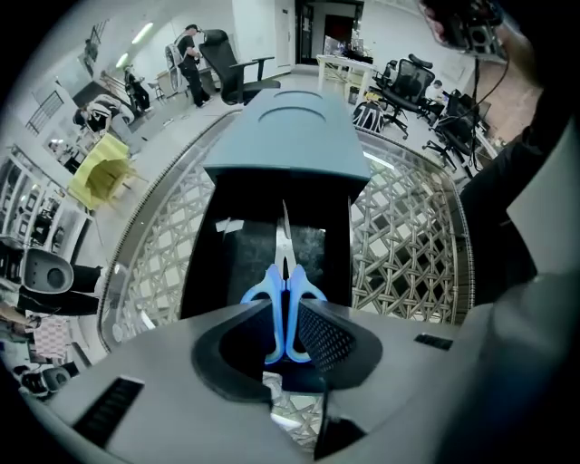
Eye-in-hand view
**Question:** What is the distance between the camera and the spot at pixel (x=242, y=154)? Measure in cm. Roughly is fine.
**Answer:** The spot at pixel (x=242, y=154) sits about 11 cm away.

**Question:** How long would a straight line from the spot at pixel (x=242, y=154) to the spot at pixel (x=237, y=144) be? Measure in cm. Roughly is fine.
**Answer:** Around 2 cm.

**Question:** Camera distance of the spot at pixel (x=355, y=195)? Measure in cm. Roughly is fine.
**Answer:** The spot at pixel (x=355, y=195) sits about 12 cm away.

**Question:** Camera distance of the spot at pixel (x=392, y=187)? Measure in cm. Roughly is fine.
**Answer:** It's roughly 19 cm from the lens.

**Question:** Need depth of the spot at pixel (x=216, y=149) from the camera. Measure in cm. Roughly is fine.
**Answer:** The spot at pixel (x=216, y=149) sits about 12 cm away.

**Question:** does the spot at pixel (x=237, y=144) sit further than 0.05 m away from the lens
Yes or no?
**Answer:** Yes.

